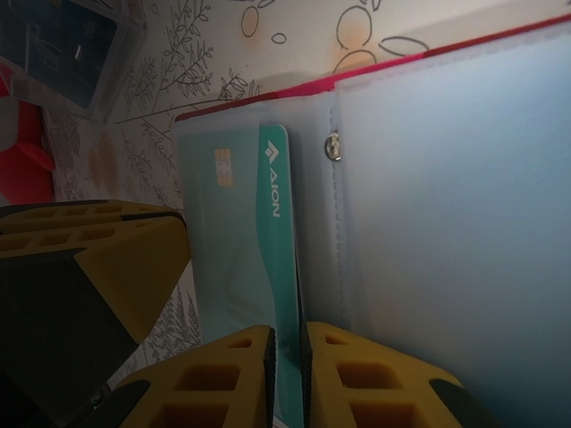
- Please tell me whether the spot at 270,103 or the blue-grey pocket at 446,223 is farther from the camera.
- Looks like the spot at 270,103.
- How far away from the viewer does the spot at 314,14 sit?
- 0.083 metres, roughly.
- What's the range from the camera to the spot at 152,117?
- Roughly 0.168 metres.
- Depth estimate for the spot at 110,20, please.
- 0.154 metres, roughly.
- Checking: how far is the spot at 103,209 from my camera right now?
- 0.142 metres from the camera.
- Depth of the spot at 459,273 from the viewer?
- Estimated at 0.066 metres.
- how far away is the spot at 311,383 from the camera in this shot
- 0.070 metres, roughly.
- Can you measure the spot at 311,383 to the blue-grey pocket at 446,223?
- 0.041 metres or so.
